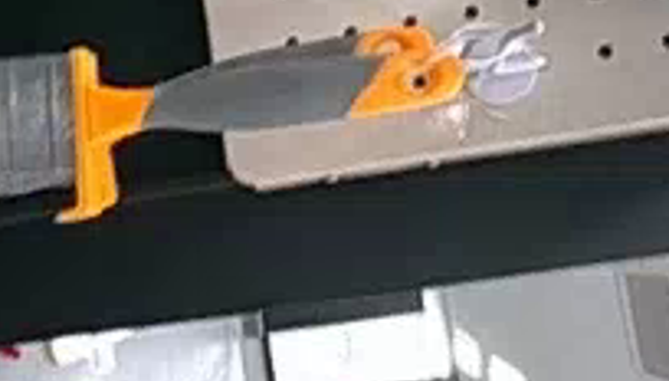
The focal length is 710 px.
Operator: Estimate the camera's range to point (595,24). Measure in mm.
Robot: It's about 355 mm away.
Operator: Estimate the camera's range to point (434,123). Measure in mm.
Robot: It's about 351 mm away.
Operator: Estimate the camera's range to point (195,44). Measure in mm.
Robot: It's about 387 mm away.
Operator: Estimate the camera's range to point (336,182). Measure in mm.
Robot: It's about 379 mm away.
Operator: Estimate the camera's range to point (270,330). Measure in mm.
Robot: It's about 4174 mm away.
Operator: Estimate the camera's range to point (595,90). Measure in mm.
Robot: It's about 354 mm away.
